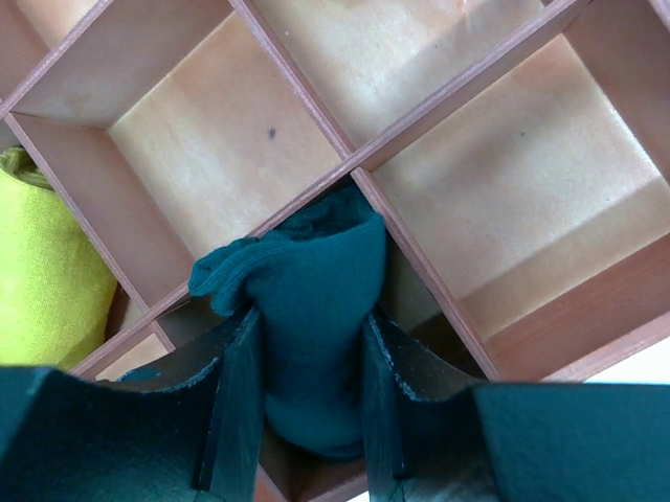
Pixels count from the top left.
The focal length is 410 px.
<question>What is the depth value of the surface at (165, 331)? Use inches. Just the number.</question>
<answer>5.4</answer>
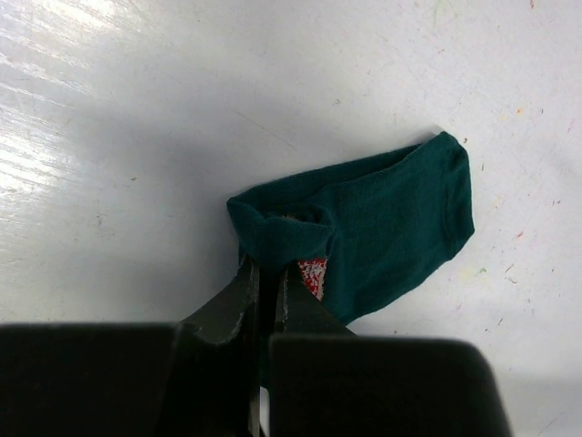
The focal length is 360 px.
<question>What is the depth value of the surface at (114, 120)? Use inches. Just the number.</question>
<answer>4.9</answer>
